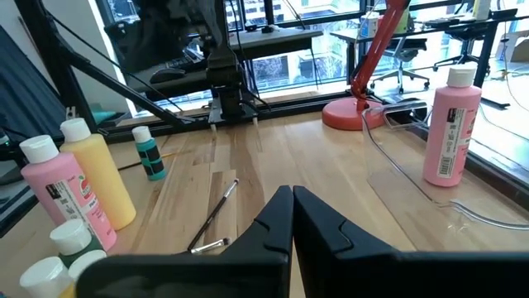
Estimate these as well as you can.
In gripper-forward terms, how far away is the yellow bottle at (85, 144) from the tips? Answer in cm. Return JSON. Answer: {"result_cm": 21.9}
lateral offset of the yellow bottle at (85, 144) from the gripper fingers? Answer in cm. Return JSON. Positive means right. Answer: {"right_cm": -24.2}
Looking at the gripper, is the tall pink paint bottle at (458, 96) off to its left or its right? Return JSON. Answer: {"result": "right"}
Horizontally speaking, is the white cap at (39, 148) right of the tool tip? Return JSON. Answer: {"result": false}
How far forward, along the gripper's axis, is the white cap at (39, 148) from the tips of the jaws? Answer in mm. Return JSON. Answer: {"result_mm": 169}
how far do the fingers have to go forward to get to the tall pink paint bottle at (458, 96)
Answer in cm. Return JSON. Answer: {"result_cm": 23.0}
